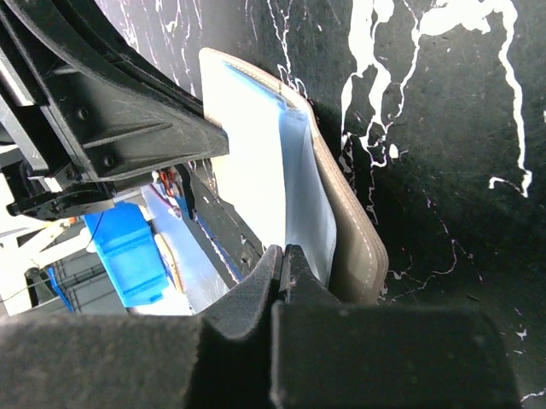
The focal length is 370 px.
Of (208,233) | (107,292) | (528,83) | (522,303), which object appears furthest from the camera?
(107,292)

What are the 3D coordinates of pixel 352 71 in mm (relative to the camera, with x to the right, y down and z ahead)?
(27, -45, 122)

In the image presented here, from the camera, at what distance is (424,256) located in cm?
12.4

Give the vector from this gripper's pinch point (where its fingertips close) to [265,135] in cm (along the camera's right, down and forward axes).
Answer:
(-0.8, -5.0, 1.9)

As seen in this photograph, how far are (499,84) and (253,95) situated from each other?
0.351 feet

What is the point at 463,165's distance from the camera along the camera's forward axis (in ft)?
0.32

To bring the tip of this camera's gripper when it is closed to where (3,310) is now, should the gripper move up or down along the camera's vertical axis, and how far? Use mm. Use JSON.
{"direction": "down", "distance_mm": 241}

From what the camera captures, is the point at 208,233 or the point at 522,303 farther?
the point at 208,233

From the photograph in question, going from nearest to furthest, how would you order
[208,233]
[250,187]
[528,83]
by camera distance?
[528,83]
[250,187]
[208,233]

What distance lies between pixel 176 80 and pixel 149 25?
52 mm

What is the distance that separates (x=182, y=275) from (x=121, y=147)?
553 mm

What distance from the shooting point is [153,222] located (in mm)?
824

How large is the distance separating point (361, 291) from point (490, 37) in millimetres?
89

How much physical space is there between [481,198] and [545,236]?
0.02 metres

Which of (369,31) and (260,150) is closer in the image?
(369,31)

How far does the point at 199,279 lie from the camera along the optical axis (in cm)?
57.4

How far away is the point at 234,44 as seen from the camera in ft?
0.62

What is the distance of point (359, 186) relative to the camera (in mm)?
142

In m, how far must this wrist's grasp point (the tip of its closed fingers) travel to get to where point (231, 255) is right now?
0.21

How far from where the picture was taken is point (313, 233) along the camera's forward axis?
151 mm

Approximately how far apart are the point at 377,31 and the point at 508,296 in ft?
0.28

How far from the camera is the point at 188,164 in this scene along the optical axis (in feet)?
1.26

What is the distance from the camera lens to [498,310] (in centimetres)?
10.4

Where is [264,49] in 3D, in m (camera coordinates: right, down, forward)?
(-0.004, -0.069, 0.167)

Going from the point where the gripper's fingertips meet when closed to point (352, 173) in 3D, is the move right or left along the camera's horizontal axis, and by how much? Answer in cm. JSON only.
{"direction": "right", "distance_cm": 2.7}

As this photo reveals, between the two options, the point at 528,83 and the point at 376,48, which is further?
the point at 376,48

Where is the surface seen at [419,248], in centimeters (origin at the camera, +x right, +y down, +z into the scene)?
(5.1, 1.5, 12.5)
